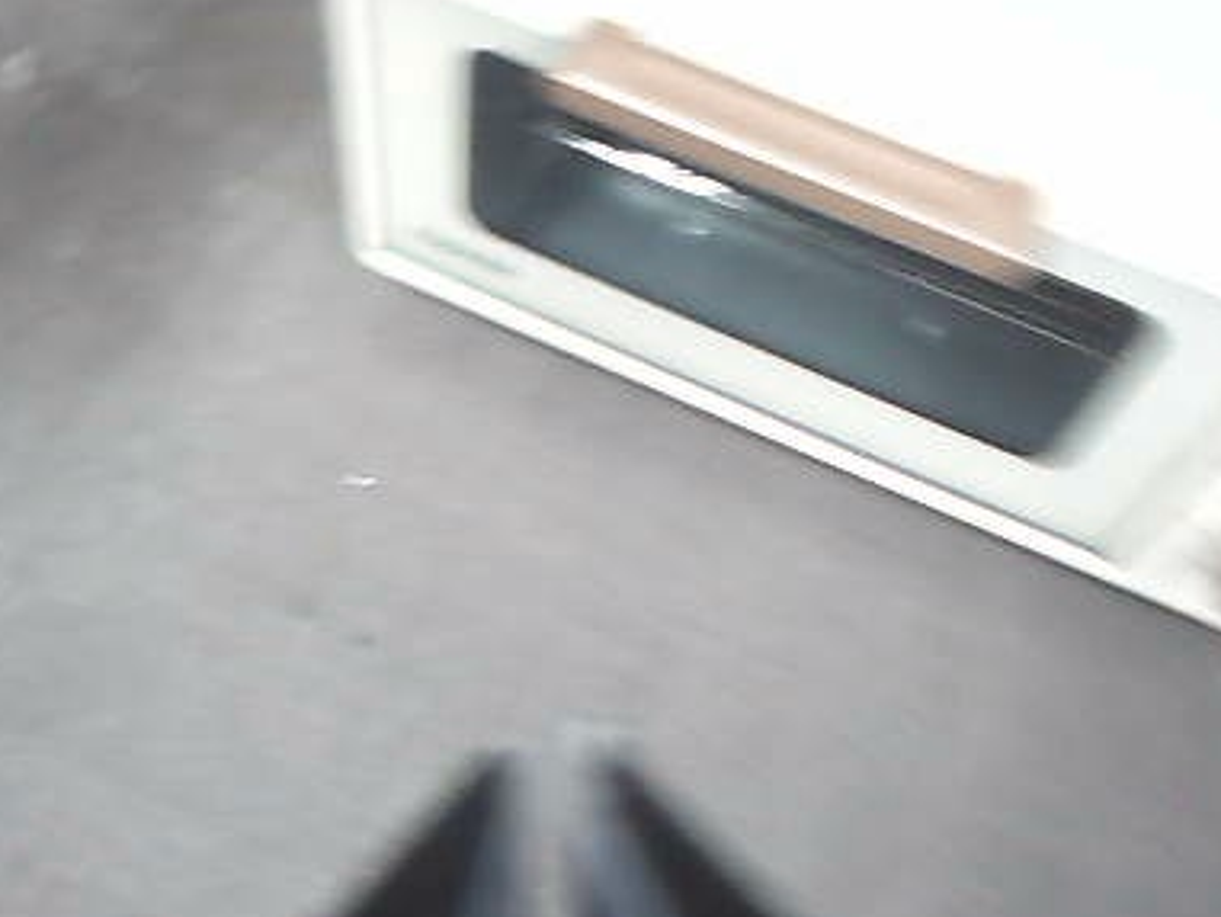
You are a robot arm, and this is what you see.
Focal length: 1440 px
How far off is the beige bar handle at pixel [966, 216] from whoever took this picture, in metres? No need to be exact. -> Maybe 0.37 m.
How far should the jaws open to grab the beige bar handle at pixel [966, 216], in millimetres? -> Approximately 25 mm.
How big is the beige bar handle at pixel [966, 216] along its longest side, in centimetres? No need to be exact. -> I'd guess 13 cm.
